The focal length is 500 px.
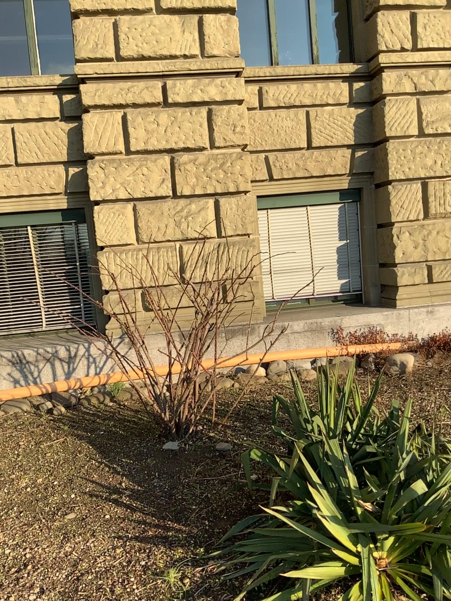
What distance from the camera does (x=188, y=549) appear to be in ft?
7.95

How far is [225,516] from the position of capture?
106 inches

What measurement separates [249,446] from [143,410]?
1.33 metres

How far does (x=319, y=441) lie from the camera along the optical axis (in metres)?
2.41

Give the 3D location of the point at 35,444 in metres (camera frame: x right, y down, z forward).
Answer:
(-1.49, 1.18, 3.92)

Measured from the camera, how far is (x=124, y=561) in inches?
93.5

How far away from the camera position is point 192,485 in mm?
3041

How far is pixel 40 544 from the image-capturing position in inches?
100

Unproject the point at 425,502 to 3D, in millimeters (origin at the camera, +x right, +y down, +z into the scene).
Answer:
(765, 795, 1898)

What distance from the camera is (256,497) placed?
2848 mm

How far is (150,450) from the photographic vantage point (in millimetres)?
3613

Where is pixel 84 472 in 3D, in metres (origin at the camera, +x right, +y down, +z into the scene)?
(-0.94, 1.19, 3.34)

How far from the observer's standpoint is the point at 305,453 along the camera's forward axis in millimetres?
2496

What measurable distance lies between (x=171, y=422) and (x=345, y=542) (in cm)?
207
